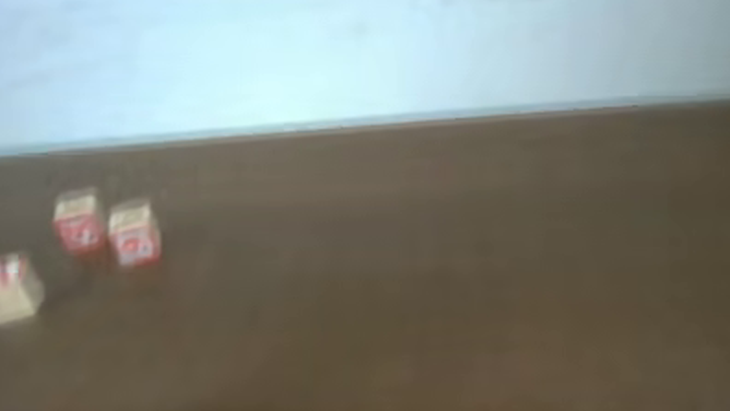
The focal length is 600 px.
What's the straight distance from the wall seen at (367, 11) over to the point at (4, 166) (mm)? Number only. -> 424
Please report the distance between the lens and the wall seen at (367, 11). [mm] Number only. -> 577
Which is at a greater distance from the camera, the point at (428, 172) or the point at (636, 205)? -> point at (428, 172)
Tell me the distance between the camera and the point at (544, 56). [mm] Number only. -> 578
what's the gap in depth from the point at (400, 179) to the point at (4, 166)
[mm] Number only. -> 141
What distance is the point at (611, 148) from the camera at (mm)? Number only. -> 524
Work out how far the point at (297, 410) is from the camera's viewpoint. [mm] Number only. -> 315
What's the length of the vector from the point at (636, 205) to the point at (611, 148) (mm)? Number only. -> 99
